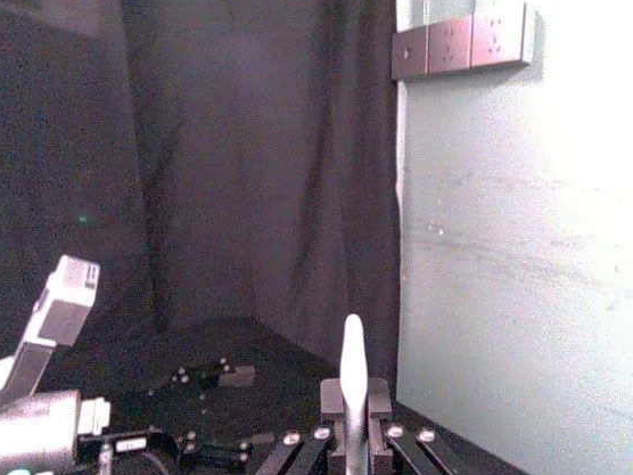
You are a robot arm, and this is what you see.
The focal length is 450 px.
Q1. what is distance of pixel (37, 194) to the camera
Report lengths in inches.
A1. 27.1 inches.

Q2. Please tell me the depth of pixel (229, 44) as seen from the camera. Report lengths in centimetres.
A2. 78.2 centimetres.

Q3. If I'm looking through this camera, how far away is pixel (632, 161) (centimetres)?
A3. 62.4 centimetres.

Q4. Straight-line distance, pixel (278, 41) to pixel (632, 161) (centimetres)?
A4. 60.8 centimetres.

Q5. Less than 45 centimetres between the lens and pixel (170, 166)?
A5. No.

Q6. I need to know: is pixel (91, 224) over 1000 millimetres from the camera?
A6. No.

